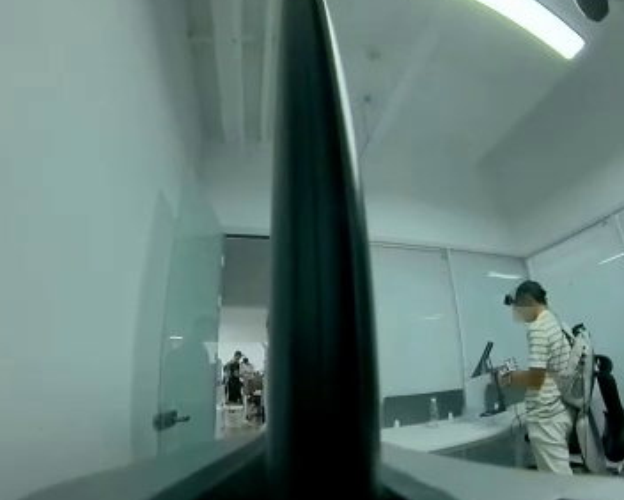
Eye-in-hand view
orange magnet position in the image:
no orange magnet visible
